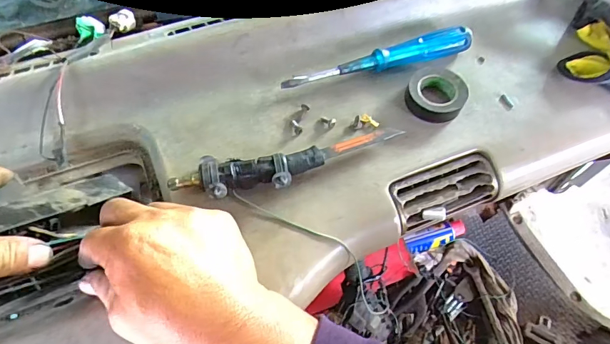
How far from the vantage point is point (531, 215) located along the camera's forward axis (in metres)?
1.485

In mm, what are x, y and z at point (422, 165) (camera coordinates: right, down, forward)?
(103, -5, 369)

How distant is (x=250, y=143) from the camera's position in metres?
0.373

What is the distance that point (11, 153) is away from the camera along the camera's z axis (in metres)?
0.357

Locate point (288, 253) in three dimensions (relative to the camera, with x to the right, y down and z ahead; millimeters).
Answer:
(-13, 63, 325)

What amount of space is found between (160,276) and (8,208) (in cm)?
13.3

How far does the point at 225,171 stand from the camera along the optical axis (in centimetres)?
33.4

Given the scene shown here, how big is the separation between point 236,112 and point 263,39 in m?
0.076

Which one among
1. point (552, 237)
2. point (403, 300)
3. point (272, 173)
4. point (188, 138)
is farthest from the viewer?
point (552, 237)

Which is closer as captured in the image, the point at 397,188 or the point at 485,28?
the point at 397,188

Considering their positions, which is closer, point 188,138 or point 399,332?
point 188,138

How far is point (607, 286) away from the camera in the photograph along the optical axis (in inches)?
53.83

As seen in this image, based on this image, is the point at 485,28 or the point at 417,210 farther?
the point at 485,28

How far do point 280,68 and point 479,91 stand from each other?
0.195 metres

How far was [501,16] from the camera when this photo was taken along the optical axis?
43.6 cm

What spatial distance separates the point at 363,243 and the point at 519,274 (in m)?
0.688

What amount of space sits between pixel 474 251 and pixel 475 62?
0.568 m

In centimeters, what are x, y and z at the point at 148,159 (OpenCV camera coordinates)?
(-14.1, -1.1, 37.7)

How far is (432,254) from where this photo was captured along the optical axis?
0.878 m

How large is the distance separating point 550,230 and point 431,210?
52.07 inches

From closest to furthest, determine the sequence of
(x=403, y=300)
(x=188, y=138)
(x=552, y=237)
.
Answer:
(x=188, y=138), (x=403, y=300), (x=552, y=237)

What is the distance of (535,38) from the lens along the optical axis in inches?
16.89

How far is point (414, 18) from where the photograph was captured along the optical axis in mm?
421
